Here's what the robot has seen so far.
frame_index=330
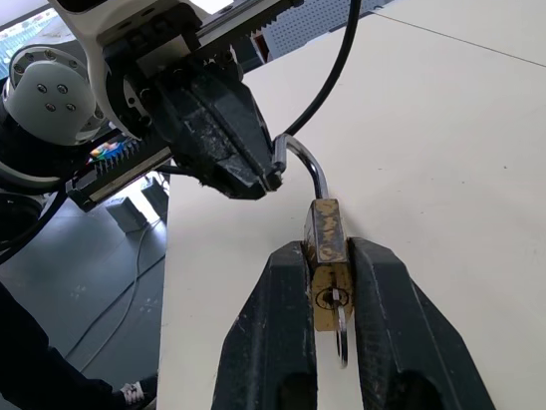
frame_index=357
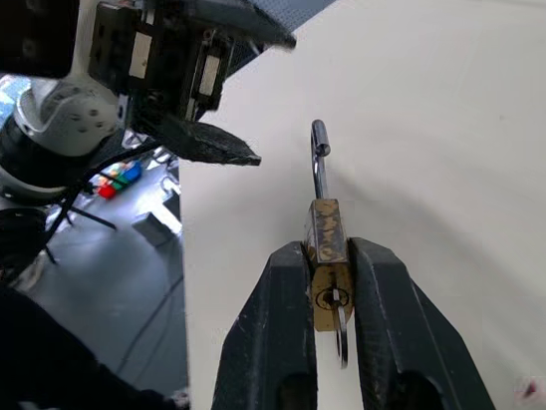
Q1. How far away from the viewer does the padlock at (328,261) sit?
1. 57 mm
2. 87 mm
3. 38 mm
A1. 2

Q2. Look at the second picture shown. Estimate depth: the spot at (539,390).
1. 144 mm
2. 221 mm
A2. 1

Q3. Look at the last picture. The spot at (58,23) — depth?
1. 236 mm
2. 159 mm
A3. 2

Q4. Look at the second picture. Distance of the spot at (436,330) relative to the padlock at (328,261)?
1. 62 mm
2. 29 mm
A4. 2

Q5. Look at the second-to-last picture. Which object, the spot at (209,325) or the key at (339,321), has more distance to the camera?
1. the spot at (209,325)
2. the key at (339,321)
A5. 1

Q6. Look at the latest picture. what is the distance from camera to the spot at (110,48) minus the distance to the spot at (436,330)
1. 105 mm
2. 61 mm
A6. 1

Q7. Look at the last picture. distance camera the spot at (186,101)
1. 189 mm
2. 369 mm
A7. 1

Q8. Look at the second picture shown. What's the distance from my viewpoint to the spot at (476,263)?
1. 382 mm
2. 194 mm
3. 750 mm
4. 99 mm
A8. 2

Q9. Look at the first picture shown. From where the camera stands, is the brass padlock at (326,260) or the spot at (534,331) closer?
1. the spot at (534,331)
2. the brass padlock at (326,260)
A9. 2

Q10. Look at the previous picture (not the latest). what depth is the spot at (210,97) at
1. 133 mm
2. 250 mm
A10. 1

